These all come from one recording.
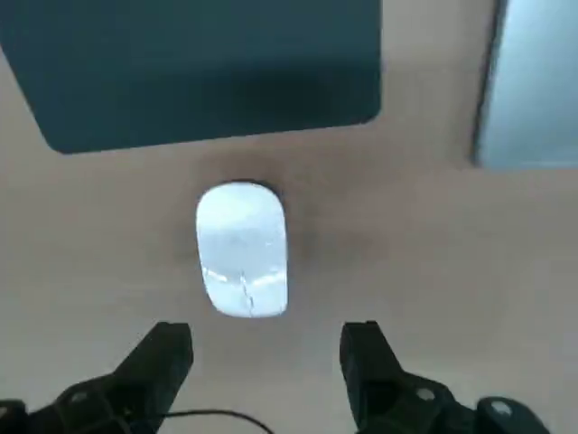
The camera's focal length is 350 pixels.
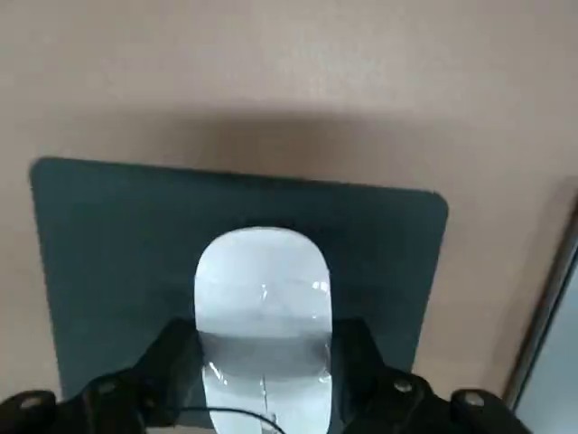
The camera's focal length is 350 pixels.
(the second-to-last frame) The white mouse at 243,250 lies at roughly 8.7 inches from the camera.
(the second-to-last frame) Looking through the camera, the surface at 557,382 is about 11.7 inches away.
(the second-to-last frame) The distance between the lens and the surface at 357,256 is 9.6 inches.
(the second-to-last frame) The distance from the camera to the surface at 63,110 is 8.0 inches.
